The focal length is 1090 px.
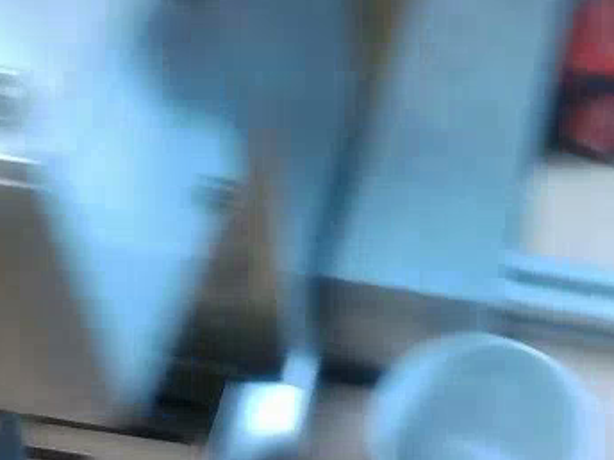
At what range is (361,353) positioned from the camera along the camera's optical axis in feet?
1.663

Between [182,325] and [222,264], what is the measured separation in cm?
5.3

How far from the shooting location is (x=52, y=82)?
0.239 metres

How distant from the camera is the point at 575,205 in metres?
0.583

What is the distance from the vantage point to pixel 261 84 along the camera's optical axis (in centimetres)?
36.8

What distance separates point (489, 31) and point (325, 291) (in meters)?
0.175

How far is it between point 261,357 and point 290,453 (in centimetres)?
4.2

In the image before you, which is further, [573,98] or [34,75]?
[573,98]

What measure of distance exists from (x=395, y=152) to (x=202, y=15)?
0.220 m

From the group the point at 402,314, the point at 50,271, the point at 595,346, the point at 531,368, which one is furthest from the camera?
the point at 595,346

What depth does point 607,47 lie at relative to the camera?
1.930ft

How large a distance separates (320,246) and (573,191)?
0.599ft

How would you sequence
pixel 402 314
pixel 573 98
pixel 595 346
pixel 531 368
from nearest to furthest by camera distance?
1. pixel 531 368
2. pixel 402 314
3. pixel 595 346
4. pixel 573 98

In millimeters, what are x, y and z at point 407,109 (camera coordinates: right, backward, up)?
(49, -528, 58)

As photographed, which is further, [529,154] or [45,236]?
[529,154]

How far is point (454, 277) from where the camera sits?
466mm

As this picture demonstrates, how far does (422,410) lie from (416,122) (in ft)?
0.479

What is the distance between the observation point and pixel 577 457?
43.1 centimetres

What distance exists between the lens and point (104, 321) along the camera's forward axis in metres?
0.277

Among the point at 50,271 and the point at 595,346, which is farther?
the point at 595,346

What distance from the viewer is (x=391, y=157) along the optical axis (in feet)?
1.672

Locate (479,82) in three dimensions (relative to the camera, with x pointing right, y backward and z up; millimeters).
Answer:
(85, -537, 73)

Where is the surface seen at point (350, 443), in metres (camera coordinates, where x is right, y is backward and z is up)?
(0.020, -0.505, -0.100)
